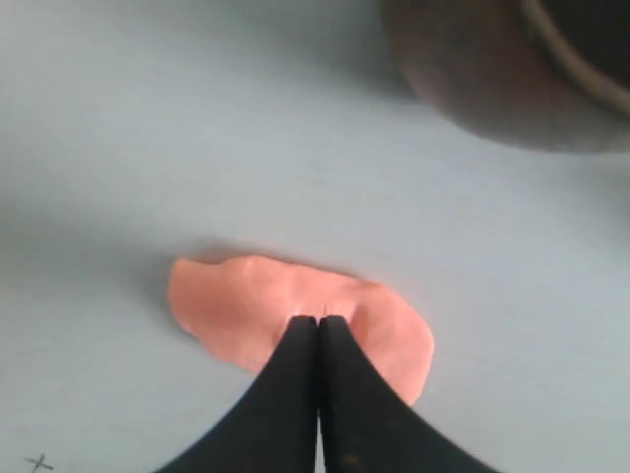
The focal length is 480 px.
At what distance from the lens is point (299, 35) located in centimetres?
13.8

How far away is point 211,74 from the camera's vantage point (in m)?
0.141

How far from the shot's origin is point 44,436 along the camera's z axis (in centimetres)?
16.8

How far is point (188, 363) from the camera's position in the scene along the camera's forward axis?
161 millimetres

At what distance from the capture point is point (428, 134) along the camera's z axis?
0.472ft

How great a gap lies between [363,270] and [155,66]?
87 millimetres

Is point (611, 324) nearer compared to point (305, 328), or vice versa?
point (305, 328)

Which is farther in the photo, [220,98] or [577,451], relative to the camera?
[577,451]

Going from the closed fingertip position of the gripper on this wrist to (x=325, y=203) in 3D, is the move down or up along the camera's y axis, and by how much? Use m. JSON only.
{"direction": "up", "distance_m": 0.038}

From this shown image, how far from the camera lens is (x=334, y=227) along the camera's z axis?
0.150 m

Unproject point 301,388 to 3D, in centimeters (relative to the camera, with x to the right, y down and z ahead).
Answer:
(-0.2, 3.0, 8.4)

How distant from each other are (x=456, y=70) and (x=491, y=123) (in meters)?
0.014

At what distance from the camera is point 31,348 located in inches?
6.34

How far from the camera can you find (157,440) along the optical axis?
0.549 feet

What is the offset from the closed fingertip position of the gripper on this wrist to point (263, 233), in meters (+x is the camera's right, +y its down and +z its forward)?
(-0.017, -0.029, 0.031)

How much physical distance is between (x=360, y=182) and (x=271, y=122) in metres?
0.032

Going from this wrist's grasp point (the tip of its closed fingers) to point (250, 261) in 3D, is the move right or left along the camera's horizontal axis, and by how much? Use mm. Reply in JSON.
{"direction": "left", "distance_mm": 21}

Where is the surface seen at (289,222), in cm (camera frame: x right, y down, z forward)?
(-0.7, 0.2, 15.0)

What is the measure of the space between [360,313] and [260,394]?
0.073m

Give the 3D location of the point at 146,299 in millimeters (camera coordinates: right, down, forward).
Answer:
(-54, 26, 156)

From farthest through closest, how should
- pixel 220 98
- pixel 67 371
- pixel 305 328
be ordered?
pixel 67 371 > pixel 220 98 > pixel 305 328

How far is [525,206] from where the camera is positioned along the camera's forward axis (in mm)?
148

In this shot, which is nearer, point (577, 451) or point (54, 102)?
point (54, 102)

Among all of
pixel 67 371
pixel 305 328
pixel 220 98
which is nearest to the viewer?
pixel 305 328

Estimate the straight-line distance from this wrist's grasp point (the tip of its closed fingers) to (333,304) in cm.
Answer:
3.1

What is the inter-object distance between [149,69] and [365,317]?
98 millimetres

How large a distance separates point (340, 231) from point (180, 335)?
0.063 meters
